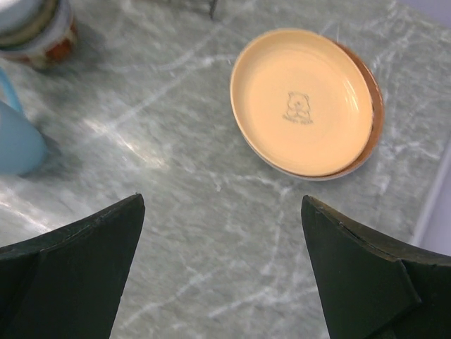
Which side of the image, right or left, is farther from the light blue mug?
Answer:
right
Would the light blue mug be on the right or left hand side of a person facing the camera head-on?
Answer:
right
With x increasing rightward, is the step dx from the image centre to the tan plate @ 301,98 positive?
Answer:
yes
